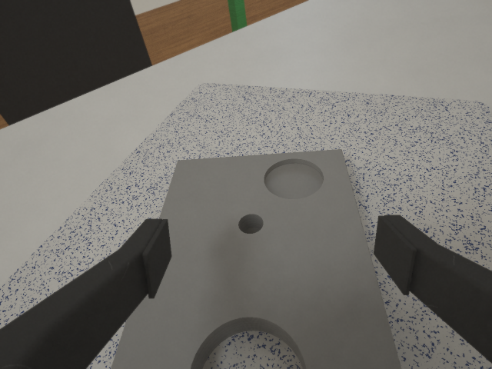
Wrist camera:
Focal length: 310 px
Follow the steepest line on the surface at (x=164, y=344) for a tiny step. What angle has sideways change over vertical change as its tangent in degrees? 90
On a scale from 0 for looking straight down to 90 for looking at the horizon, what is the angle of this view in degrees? 47
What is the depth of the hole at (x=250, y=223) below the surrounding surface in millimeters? 13
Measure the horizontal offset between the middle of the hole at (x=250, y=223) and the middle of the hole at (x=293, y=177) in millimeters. 46
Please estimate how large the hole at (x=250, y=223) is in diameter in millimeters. 15
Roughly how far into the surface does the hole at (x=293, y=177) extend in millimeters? 4
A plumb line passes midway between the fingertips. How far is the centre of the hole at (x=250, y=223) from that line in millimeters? 38
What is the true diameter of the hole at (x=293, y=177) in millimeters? 39
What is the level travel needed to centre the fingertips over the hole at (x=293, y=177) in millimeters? 74
